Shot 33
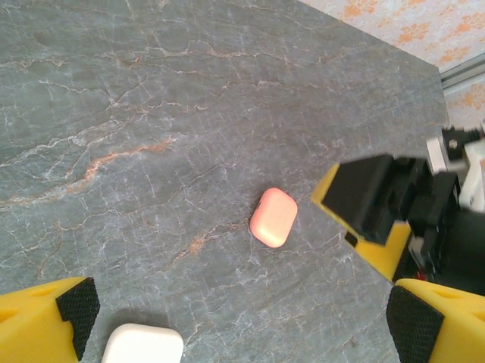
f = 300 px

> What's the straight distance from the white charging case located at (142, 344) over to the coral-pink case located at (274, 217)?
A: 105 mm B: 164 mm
B
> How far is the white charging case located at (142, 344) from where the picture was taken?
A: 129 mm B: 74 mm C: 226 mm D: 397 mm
C
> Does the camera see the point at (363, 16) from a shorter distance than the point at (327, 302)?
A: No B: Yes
A
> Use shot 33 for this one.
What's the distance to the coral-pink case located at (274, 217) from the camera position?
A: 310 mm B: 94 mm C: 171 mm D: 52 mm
A
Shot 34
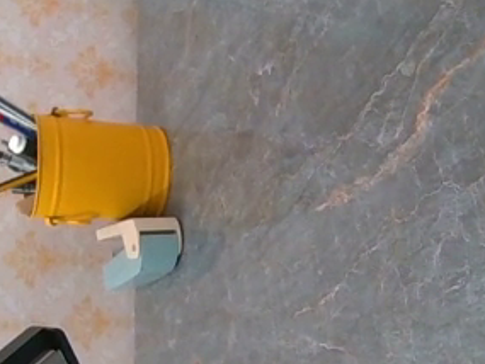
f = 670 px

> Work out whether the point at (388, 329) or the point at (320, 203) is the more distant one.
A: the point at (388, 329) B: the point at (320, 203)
B
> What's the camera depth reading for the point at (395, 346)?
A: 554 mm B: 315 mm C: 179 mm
B
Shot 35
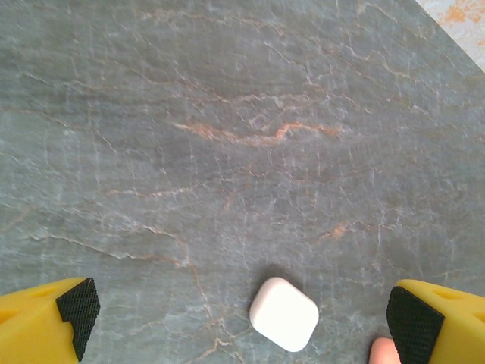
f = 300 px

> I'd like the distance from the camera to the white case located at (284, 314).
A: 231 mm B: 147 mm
A
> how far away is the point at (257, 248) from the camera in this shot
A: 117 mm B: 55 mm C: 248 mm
C
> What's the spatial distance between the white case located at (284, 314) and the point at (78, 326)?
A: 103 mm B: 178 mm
B
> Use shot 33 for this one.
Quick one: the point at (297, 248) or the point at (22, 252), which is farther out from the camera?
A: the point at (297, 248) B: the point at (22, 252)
A
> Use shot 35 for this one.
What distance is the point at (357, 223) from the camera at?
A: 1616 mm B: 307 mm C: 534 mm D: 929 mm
B
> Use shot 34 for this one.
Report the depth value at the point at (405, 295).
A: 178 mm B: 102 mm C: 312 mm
C
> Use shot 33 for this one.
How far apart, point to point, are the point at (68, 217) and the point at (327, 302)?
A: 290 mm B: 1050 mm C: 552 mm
A
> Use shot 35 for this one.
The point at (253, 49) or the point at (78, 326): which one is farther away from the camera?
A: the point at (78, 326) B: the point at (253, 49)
B
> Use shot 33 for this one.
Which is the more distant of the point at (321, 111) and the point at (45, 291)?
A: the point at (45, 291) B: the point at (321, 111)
B
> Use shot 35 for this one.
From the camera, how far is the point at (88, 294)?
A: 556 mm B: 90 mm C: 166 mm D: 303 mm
B
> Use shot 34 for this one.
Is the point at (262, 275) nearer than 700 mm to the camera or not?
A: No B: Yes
B
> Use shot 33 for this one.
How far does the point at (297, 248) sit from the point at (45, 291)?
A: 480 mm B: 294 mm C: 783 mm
B
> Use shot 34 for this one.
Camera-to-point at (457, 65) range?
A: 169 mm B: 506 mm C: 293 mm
C
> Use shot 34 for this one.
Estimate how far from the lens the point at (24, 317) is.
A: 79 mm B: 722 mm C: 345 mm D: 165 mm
B
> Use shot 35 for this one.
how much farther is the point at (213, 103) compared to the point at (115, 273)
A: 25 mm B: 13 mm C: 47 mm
C
